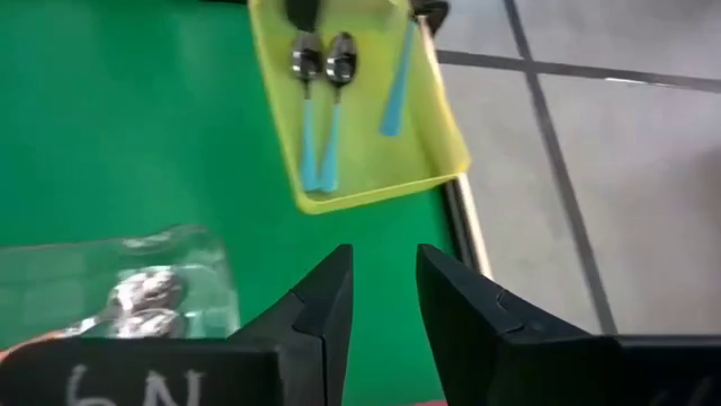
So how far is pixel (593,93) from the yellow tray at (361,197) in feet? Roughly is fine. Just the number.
6
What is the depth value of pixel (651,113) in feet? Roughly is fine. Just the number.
6
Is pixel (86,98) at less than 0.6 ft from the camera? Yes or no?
no
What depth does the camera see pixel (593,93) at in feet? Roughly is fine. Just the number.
6
